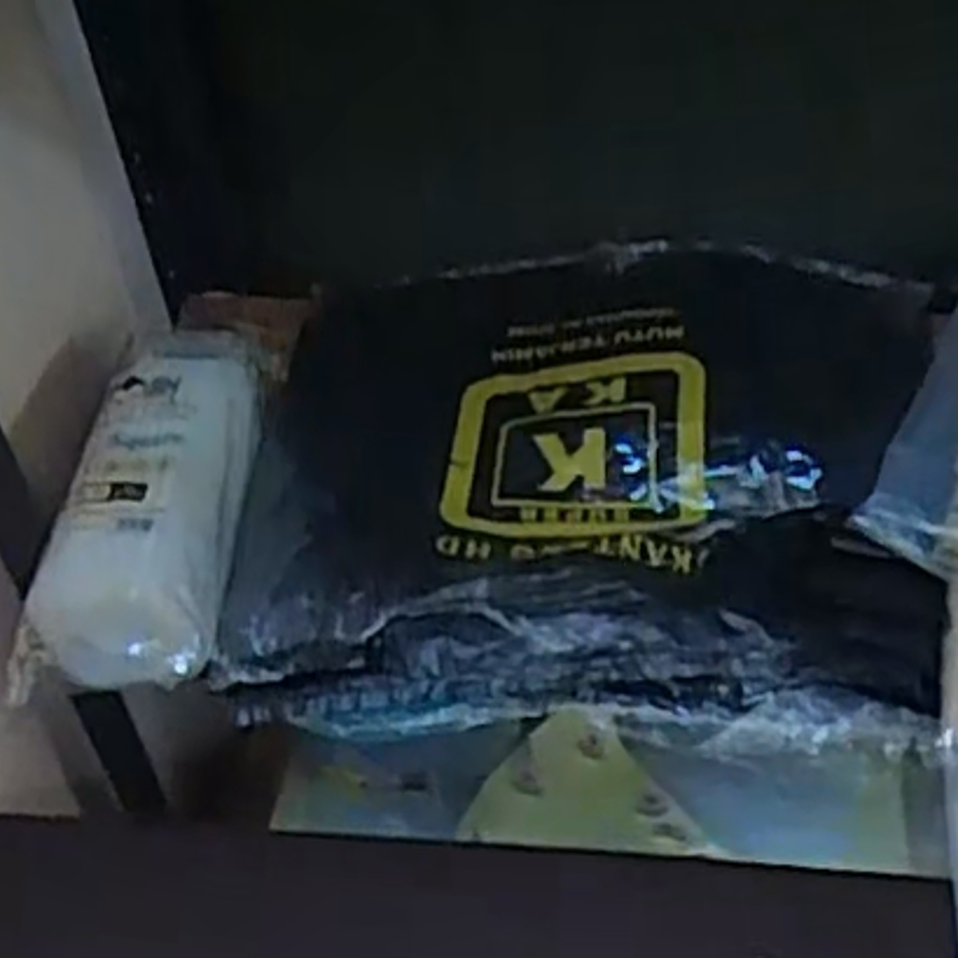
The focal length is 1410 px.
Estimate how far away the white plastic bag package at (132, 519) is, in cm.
78.4
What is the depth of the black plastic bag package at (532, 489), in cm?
82.7
